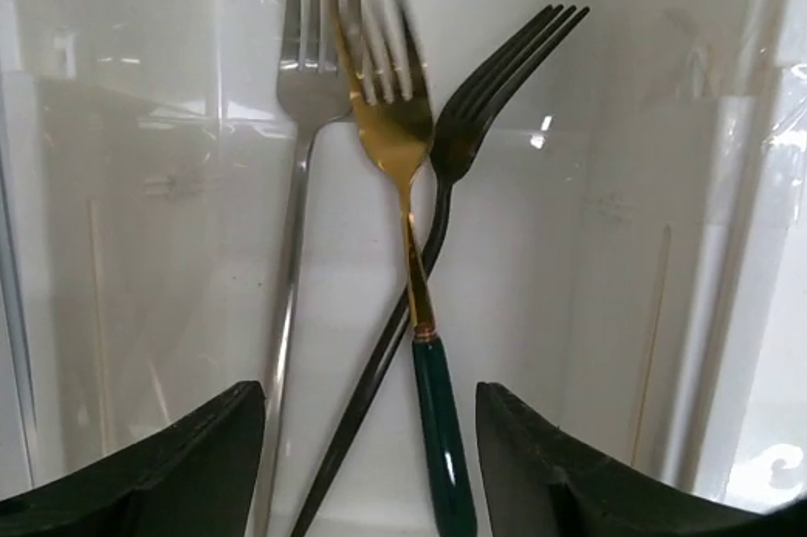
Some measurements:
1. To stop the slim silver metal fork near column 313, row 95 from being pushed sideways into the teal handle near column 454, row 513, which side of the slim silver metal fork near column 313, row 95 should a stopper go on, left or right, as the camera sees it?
right
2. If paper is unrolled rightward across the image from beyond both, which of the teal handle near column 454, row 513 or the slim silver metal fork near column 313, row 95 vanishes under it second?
the teal handle
